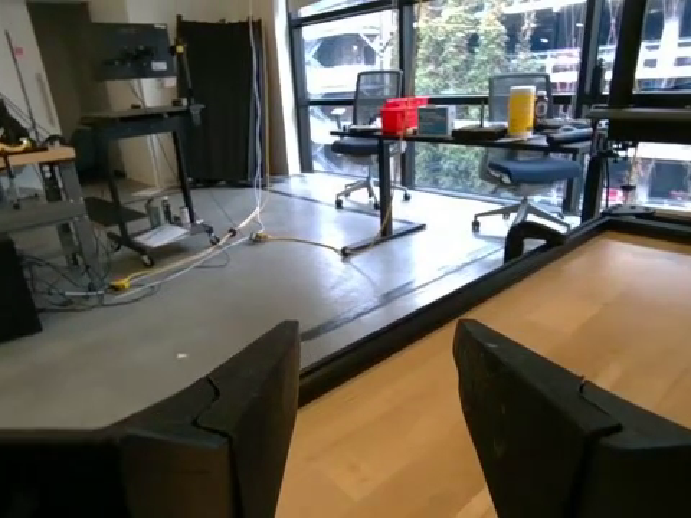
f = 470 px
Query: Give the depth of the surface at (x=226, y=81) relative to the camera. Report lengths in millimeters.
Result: Around 3687 mm
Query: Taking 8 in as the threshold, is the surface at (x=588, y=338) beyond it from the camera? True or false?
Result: True
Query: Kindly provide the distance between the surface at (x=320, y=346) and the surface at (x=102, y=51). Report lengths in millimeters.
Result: Around 2002 mm
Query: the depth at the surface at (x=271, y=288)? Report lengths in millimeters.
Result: Around 2445 mm
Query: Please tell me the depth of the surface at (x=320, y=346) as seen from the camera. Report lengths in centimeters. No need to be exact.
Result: Around 192 cm
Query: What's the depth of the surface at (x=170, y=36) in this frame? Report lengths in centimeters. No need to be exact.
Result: Around 272 cm
